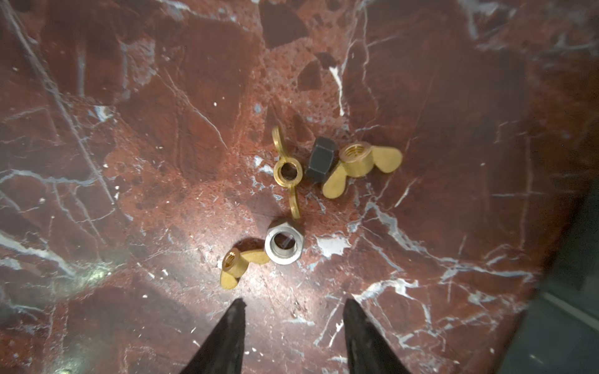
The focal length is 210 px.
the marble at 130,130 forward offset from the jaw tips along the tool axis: 3.0 in
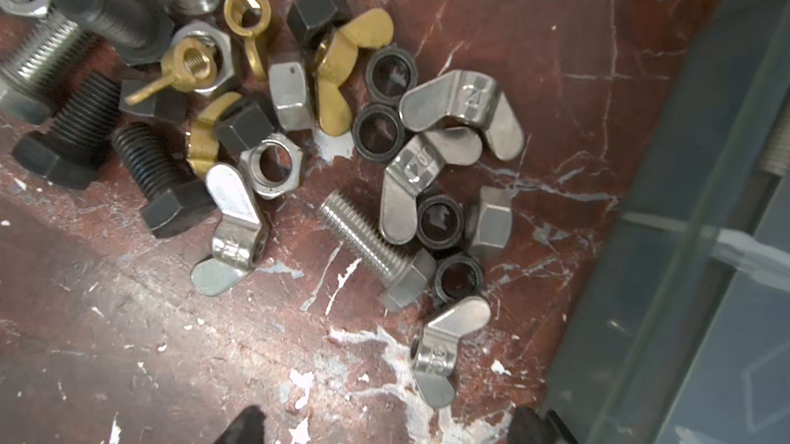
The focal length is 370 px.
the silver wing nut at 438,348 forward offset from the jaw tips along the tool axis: 1.9 in
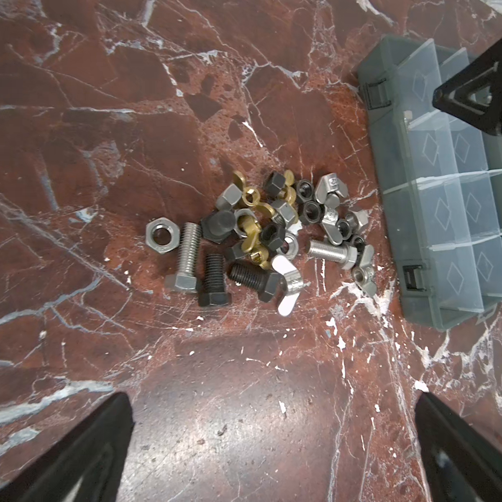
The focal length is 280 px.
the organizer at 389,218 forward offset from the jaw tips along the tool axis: 9.7 in
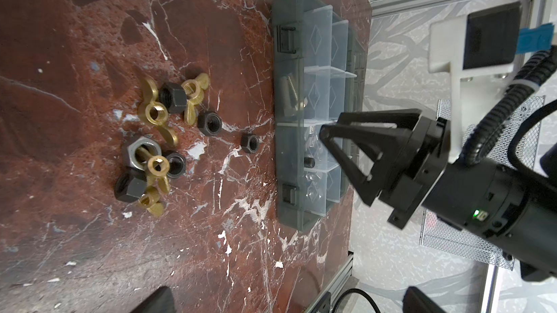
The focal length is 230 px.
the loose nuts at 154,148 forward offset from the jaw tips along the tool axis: 4.1 in
